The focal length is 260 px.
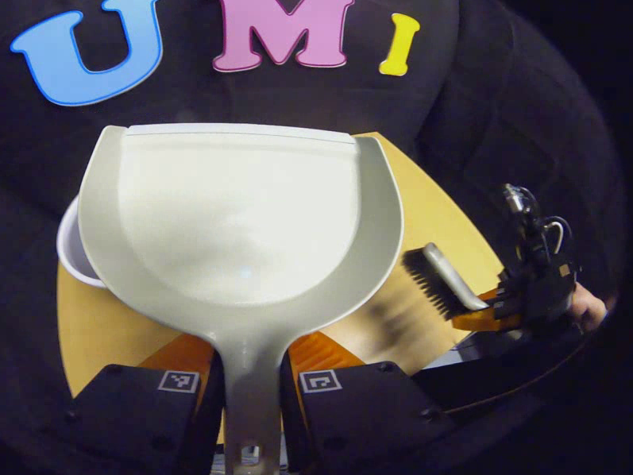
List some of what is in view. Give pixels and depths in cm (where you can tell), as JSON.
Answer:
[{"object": "dustpan", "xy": [241, 213], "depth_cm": 14.9}, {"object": "broom", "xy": [438, 281]}, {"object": "desktop", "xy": [97, 332]}]

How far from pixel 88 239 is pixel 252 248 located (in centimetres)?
9.5

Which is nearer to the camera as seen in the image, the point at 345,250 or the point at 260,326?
the point at 260,326

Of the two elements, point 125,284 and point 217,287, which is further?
point 217,287

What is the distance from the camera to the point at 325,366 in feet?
0.311

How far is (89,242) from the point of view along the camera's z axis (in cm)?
9.0

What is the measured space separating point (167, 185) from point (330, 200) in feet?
0.350

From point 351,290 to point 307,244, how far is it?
0.043 m

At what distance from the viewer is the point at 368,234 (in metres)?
0.165

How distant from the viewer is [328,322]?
0.399 ft

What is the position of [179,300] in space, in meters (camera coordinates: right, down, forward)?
(-0.073, 0.041, 0.121)

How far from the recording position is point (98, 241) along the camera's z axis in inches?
3.83

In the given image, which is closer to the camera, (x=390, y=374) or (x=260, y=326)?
(x=390, y=374)

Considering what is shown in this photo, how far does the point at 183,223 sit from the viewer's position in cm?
13.6

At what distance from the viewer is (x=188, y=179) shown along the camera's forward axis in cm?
13.8

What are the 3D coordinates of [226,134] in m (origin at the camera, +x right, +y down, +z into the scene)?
(-0.054, -0.074, 0.141)

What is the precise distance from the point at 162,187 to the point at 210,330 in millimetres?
101

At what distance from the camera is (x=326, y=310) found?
0.131 metres
